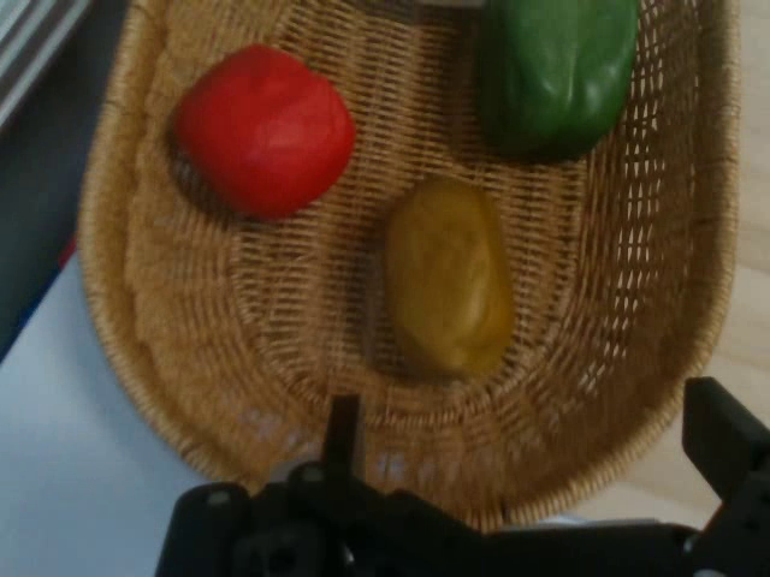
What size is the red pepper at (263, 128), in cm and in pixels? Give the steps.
Real size ≈ 7.2 cm
Endpoints: (208, 73), (326, 190)
Size in the image = √((326 − 208)² + (190 − 73)²) = 166 px
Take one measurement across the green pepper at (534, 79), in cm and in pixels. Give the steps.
Real size ≈ 6.8 cm
Endpoints: (479, 79), (629, 79)
Size in the image = 629 − 479 = 150 px
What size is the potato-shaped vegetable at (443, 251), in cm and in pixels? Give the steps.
Real size ≈ 9.0 cm
Endpoints: (435, 178), (457, 375)
Size in the image = √((457 − 435)² + (375 − 178)²) = 198 px
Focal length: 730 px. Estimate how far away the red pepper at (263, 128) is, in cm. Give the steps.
Distance from the camera = focal length × real size / size in the image = 730 × 7.2 / 166 = 31.7 cm
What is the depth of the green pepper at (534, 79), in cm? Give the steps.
Distance from the camera = focal length × real size / size in the image = 730 × 6.8 / 150 = 33.1 cm
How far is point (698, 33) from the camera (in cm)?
32.8
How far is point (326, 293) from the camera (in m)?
0.35
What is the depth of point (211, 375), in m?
0.33
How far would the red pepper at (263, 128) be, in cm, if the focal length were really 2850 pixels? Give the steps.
Distance from the camera = focal length × real size / size in the image = 2850 × 7.2 / 166 = 123.6 cm
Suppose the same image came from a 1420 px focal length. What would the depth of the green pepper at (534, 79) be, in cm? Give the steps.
Distance from the camera = focal length × real size / size in the image = 1420 × 6.8 / 150 = 64.4 cm
